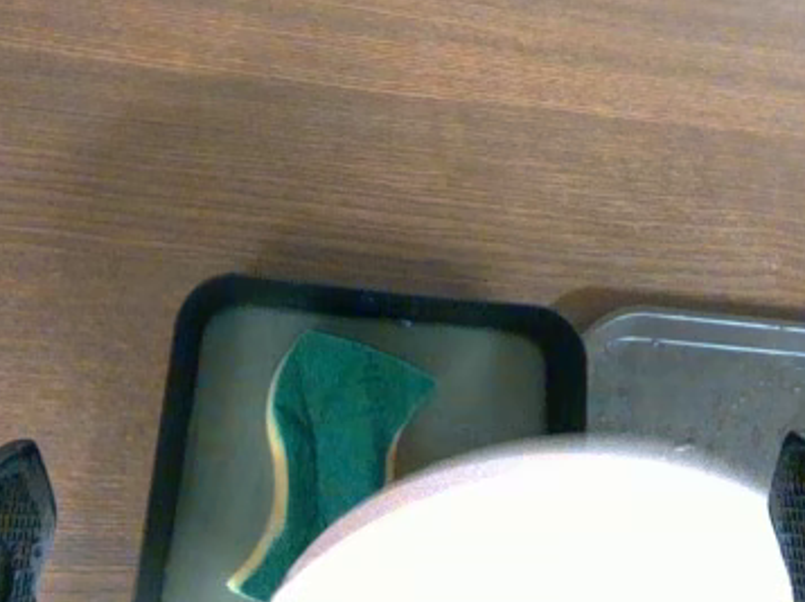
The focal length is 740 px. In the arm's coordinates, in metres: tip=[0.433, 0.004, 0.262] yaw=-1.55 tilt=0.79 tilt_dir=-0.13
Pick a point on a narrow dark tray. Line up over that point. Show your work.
Narrow dark tray: at (231, 291)
Going straight down, the gripper lands at: (328, 463)
Offset right in the picture ~ -0.049 m
Offset up in the picture ~ 0.077 m
Picture right, in the arm's axes = (cos(yaw), sin(yaw)) = (cos(-1.55), sin(-1.55)) = (0.021, -1.000)
Picture up, in the arm's axes = (-sin(yaw), cos(yaw)) = (1.000, 0.021)
Move = offset right * picture right + offset up * picture up = -0.049 * (0.021, -1.000) + 0.077 * (1.000, 0.021) = (0.076, 0.051) m
New position = tip + move = (0.433, 0.004) + (0.076, 0.051) = (0.509, 0.055) m
Distance to move = sqrt(0.076**2 + 0.051**2) = 0.092 m
Already lined up (within 0.02 m)? 0.092 >= 0.02, so no
